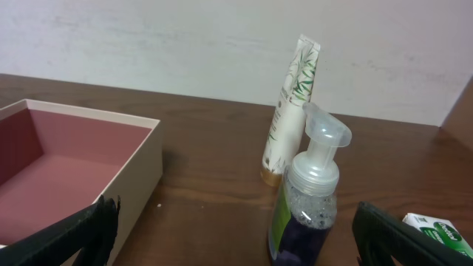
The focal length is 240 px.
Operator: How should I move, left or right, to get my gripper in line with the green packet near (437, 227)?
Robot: Right
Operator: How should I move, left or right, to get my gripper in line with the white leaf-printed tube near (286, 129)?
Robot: Right
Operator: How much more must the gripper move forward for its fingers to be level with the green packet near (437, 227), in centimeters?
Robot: 14.1 centimeters
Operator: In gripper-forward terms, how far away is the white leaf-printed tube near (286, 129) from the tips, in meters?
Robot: 0.210 meters
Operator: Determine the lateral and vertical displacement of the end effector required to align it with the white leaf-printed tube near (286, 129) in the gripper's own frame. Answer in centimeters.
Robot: 6.5 centimeters right, 5.4 centimeters down
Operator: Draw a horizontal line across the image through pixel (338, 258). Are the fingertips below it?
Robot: No
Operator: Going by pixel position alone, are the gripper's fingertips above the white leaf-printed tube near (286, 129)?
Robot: No
